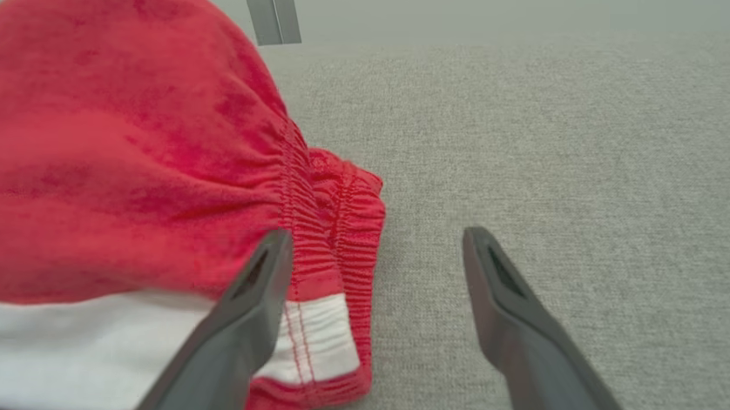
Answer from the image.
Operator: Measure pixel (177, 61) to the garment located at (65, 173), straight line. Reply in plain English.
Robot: The distance separating pixel (177, 61) and the garment located at (65, 173) is roughly 4.3cm.
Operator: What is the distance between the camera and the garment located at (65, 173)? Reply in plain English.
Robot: Looking through the camera, the garment located at (65, 173) is about 10.9cm away.
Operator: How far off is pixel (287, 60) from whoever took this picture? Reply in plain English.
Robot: Pixel (287, 60) has a depth from the camera of 32.7cm.
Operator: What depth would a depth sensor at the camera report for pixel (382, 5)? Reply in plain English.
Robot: The range from the camera to pixel (382, 5) is 62.0cm.
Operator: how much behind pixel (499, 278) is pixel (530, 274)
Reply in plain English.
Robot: Pixel (530, 274) sits deeper in the scene than pixel (499, 278), by 6.9cm.
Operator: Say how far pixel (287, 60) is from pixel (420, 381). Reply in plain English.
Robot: Pixel (420, 381) lies at a distance from pixel (287, 60) of about 26.5cm.
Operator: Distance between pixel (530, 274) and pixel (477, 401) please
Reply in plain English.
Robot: Taking depth into account, pixel (530, 274) and pixel (477, 401) are 5.3cm apart.
